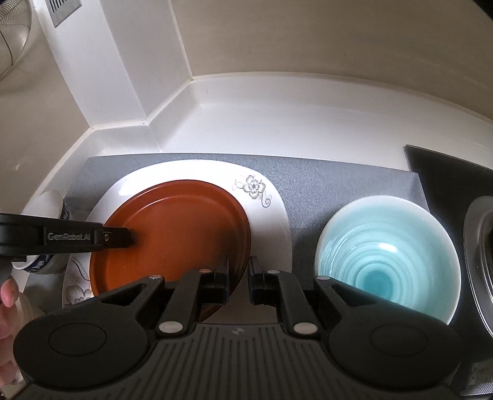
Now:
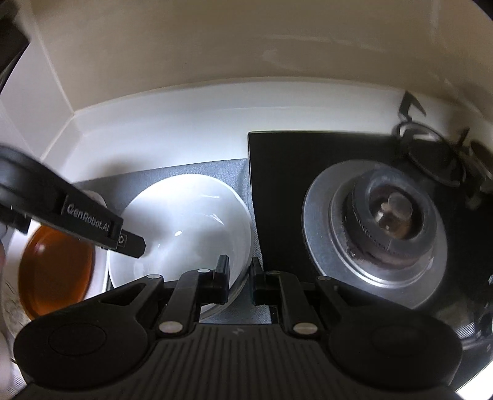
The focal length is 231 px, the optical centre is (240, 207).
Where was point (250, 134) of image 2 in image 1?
[407, 147]
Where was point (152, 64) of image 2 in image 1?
[305, 44]
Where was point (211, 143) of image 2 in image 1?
[371, 147]
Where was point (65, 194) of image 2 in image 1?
on the gripper
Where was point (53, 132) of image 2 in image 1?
[166, 92]
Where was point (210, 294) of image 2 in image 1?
on the gripper
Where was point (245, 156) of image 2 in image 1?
[405, 168]
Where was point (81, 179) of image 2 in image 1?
[204, 152]
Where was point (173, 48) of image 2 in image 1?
[334, 34]
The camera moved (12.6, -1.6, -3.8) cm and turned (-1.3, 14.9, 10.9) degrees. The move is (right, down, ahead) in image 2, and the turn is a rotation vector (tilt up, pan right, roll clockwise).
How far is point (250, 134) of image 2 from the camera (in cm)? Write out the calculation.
Match in image 1: (407, 147)
Lens distortion: too large to triangulate
Depth ≈ 33.7 cm
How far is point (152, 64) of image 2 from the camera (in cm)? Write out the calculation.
Match in image 1: (305, 44)
Lens distortion: too large to triangulate
Depth ≈ 31.2 cm
